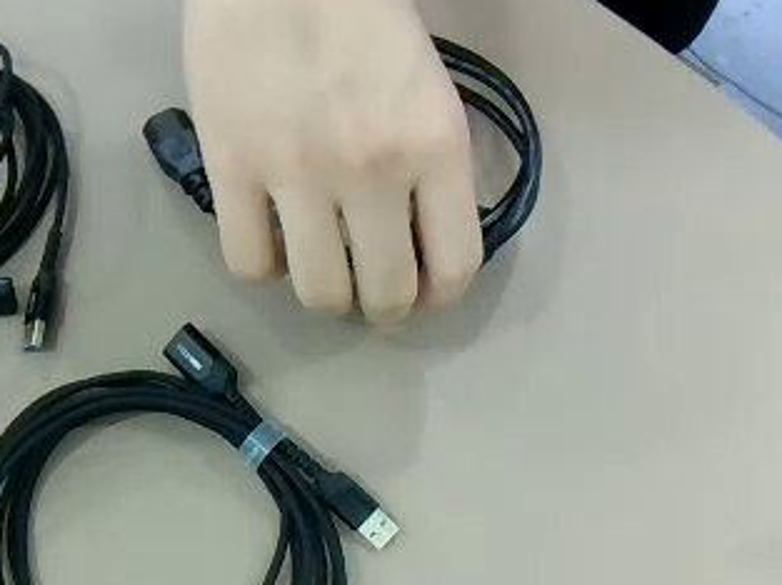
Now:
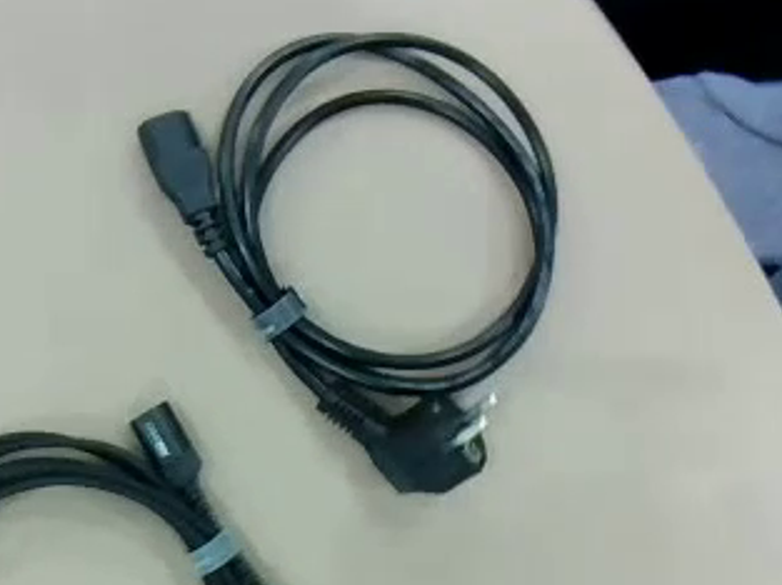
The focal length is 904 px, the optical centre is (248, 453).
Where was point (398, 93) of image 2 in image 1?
hidden
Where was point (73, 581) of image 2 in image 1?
[142, 511]
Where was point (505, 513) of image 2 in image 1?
[554, 365]
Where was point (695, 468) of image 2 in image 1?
[737, 288]
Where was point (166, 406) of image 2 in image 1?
[190, 327]
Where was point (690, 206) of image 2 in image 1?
[643, 67]
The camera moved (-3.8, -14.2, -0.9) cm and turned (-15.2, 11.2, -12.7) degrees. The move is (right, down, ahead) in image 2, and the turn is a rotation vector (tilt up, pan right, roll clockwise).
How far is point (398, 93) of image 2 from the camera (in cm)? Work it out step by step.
Same point in image 1: hidden, so can't triangulate
Depth ~ 36.5 cm
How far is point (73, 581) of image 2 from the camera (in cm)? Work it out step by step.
Same point in image 1: (142, 511)
Lens distortion: small
Without the rotation = (142, 511) rotated by (15.2, -11.2, 12.7) degrees = (-31, 220)
Parallax in y = 220 - 581 = -361 px
Pixels from centre = 220 - 453 = -233 px
Depth = (focal length * move down - pixels from centre * move ahead) / parallax = (904 * (-14.2) - (-233) * (-0.9)) / (-361) = (-12836.8 - 209.7) / (-361) = -13046.5 / (-361) = 36.1 cm
